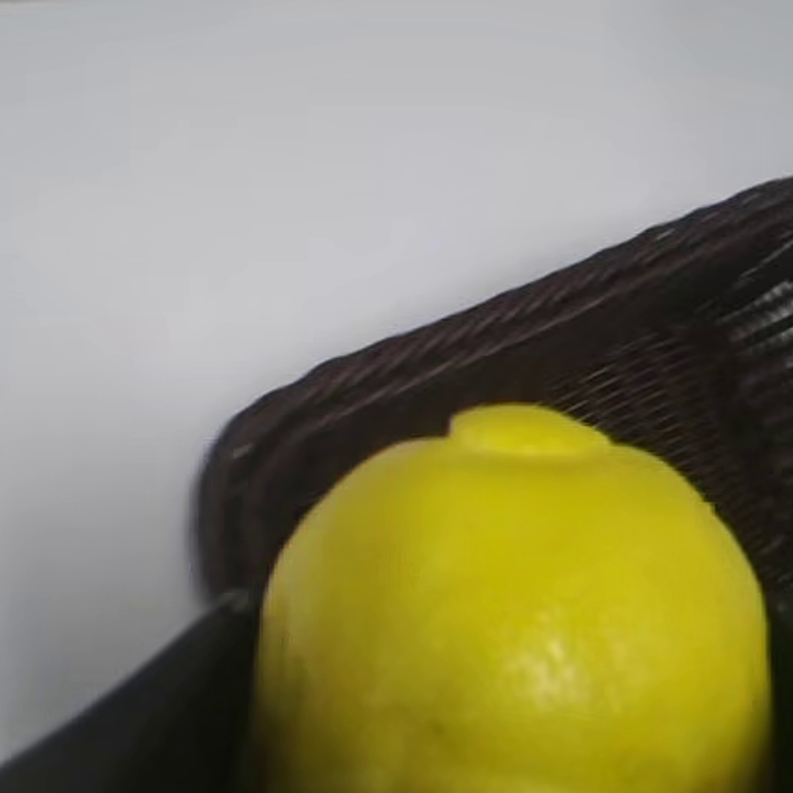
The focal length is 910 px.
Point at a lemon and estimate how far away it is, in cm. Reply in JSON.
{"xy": [512, 686], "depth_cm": 8.4}
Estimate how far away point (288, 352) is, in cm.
36.7
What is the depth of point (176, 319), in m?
0.35
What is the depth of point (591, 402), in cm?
41.7
